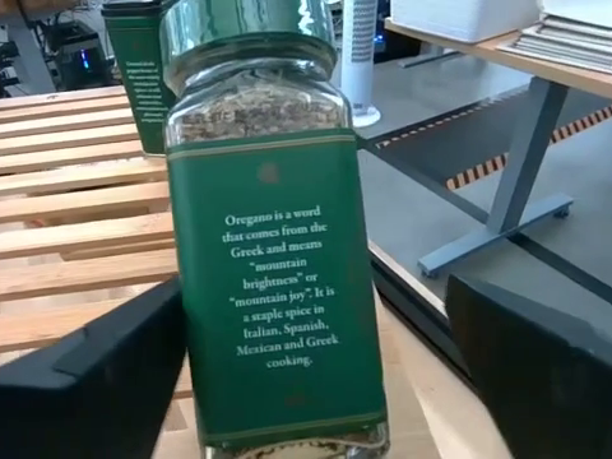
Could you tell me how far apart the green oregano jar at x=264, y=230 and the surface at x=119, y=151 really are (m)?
approx. 0.196 metres
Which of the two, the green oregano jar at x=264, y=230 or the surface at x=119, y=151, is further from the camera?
the surface at x=119, y=151
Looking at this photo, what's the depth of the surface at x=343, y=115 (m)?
approx. 0.091 metres
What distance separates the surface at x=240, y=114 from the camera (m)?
approx. 0.087 metres
